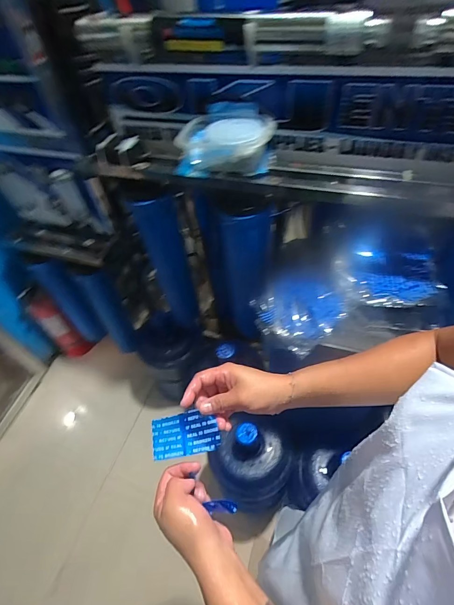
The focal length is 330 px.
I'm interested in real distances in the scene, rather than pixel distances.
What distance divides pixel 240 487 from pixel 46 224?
102.9 centimetres

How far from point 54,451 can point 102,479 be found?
0.847 feet

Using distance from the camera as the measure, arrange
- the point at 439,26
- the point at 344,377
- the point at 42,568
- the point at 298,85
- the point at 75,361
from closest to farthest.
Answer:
the point at 344,377 → the point at 439,26 → the point at 298,85 → the point at 42,568 → the point at 75,361

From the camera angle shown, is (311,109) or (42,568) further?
(42,568)

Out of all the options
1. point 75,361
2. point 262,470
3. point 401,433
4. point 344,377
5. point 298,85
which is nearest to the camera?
point 401,433

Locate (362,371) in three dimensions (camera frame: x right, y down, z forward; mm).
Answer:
(175, 90, 429)

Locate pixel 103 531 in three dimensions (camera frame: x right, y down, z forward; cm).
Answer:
(-45.3, 84.4, 121.8)

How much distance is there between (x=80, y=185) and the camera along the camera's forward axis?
944 mm

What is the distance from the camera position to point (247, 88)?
0.634m

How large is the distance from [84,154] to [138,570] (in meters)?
1.372

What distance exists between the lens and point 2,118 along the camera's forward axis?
82.9 centimetres

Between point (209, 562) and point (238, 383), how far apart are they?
178mm

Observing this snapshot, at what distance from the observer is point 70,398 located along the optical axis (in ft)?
5.378

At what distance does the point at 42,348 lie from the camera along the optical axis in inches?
59.90

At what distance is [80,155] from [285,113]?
555 millimetres

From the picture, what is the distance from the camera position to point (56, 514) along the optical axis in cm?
122.2

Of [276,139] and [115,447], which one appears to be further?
[115,447]

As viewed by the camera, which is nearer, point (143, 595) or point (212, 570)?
point (212, 570)

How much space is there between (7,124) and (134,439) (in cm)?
118.8

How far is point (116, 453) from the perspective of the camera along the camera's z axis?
4.578 feet

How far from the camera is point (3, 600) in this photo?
3.427 ft

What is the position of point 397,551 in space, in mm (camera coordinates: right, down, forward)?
(115, 169, 224)

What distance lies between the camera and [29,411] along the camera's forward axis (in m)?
1.542
